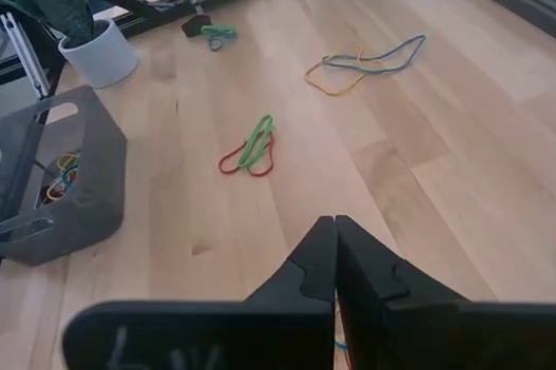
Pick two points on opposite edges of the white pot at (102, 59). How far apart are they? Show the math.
True size ≈ 9.3 cm
Edge pixels: (77, 70), (123, 37)
Apparent size = √((123 - 77)² + (70 - 37)²) = 57 px
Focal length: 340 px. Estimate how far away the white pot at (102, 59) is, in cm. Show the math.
Distance from the camera = focal length × true size / apparent size = 340 × 9.3 / 57 = 55.5 cm
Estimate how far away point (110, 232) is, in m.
0.375
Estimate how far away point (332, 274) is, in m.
0.069
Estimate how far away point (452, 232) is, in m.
0.292
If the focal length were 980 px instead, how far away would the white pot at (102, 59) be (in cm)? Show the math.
Distance from the camera = focal length × true size / apparent size = 980 × 9.3 / 57 = 159.9 cm
